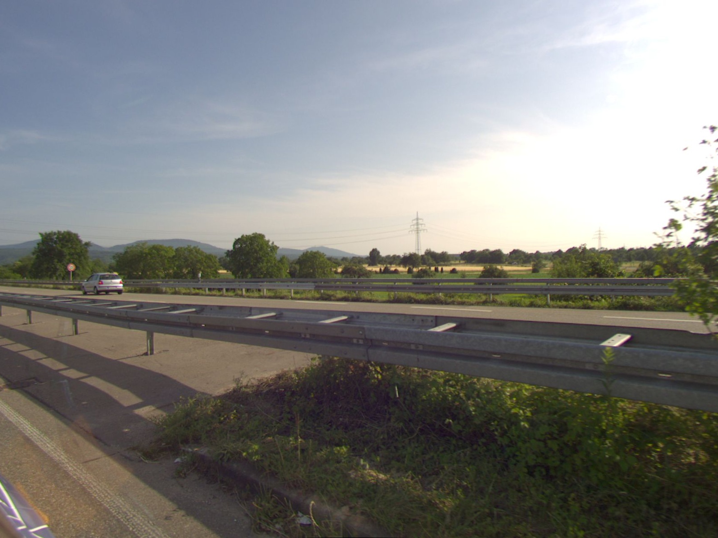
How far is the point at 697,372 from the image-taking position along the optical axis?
2.36 metres

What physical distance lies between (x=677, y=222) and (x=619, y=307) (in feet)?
44.6

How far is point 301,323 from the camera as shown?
11.0 metres

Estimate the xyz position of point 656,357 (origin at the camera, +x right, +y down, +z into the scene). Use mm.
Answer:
(1637, 474, 2474)

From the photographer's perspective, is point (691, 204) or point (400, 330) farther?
point (400, 330)

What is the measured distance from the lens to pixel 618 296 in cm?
1431

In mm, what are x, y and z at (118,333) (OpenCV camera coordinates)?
(-5426, 1424, 10085)

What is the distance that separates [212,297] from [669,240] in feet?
89.6

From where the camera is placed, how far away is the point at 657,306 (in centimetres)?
1403

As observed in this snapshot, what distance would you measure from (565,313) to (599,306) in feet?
8.18

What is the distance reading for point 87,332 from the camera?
34.8ft

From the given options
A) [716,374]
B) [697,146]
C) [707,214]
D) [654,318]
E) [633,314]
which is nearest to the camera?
[697,146]

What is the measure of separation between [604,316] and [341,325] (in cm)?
710

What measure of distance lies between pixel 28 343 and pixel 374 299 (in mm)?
14390

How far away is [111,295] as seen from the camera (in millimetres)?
27874

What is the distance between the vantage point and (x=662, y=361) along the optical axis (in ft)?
7.93

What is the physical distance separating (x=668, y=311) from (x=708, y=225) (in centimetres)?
1308

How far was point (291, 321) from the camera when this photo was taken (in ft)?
37.8

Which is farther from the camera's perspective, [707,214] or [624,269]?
[624,269]

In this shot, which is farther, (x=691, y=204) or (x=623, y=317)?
(x=623, y=317)

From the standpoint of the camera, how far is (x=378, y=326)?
33.5 ft

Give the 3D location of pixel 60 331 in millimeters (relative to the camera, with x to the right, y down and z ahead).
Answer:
(-7539, 1537, 11281)

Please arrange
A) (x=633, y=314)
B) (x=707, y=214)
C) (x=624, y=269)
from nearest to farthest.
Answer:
(x=707, y=214)
(x=633, y=314)
(x=624, y=269)
